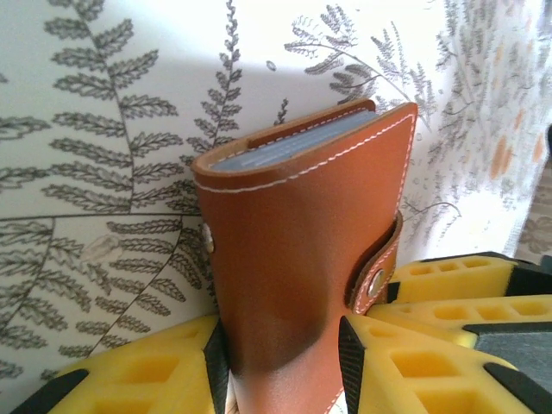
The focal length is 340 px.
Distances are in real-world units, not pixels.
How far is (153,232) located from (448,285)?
0.13 m

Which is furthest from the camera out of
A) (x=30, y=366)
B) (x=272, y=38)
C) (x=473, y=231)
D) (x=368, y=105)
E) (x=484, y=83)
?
(x=473, y=231)

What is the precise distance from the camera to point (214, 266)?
0.07 m

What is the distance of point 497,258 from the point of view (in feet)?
0.50

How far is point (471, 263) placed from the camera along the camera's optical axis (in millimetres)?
152

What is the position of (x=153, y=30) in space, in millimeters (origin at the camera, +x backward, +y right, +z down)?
(-61, -23, -33)

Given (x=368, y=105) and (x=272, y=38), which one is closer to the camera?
(x=272, y=38)

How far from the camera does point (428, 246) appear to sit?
213mm

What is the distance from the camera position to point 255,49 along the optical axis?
7.9 cm

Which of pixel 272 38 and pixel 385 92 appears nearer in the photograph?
pixel 272 38

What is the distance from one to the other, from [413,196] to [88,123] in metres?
0.15

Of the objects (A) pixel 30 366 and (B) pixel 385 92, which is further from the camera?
(B) pixel 385 92

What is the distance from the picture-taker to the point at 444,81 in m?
0.16

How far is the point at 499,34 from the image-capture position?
20.6 centimetres

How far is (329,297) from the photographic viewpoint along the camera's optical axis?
0.301 ft

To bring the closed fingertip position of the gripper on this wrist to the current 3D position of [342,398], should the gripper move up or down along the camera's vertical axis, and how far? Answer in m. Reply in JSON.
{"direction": "down", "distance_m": 0.066}

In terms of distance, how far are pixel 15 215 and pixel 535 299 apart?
0.14m

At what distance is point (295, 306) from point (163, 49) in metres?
0.06

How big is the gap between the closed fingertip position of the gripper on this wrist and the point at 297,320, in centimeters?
1.2

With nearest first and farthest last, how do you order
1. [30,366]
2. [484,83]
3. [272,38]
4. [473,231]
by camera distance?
[30,366] → [272,38] → [484,83] → [473,231]

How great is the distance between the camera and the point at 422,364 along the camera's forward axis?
7.0 cm

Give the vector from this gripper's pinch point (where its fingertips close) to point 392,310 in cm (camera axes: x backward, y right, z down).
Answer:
(-2.5, 3.8, 0.2)

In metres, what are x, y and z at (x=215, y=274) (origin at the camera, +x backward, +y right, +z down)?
(-0.074, -0.014, 0.015)

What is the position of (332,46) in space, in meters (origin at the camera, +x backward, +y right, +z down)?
(-0.098, 0.016, -0.047)

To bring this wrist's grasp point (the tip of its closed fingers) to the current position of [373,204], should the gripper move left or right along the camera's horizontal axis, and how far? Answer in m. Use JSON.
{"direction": "right", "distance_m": 0.025}

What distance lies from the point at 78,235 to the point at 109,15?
3.9 cm

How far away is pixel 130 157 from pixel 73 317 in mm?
33
